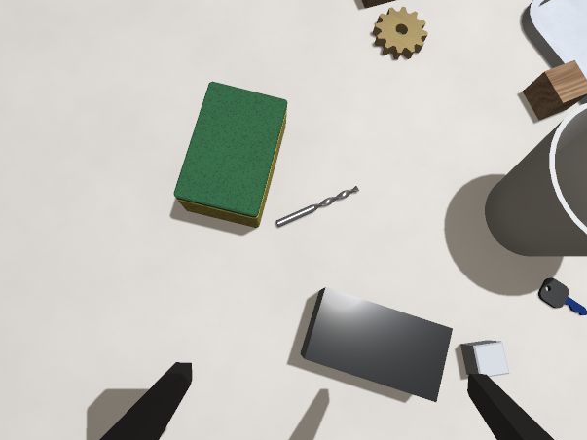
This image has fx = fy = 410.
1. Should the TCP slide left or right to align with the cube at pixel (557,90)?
right
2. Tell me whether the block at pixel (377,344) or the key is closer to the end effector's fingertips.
block
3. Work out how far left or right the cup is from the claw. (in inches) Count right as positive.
4.9
